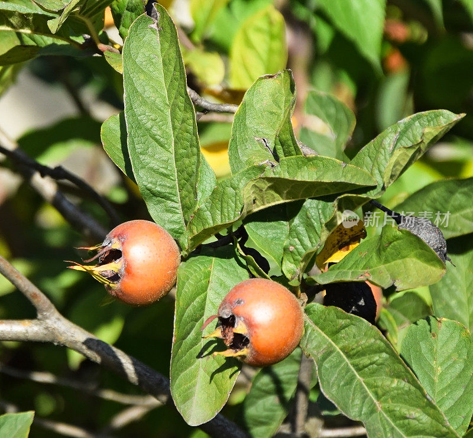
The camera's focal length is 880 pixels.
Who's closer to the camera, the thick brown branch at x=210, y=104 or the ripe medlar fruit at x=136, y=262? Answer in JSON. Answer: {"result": "ripe medlar fruit"}
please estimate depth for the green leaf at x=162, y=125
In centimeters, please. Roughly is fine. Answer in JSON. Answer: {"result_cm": 32}
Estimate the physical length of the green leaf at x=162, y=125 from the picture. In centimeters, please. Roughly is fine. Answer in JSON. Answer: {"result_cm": 9}
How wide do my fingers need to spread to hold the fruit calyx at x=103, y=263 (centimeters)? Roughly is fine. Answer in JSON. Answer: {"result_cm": 2}
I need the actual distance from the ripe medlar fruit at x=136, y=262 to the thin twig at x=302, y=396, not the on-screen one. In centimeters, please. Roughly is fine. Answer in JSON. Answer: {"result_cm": 13}
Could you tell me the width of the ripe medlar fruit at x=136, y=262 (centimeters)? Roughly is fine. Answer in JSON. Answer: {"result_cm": 3}
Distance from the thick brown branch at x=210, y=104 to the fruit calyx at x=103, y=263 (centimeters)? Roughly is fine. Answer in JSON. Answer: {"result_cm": 9}
